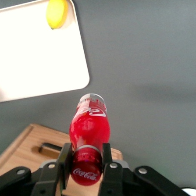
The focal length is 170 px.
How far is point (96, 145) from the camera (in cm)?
17.5
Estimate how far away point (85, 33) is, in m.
0.482
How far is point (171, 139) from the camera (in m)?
0.583
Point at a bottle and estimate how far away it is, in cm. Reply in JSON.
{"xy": [89, 123], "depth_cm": 19.5}
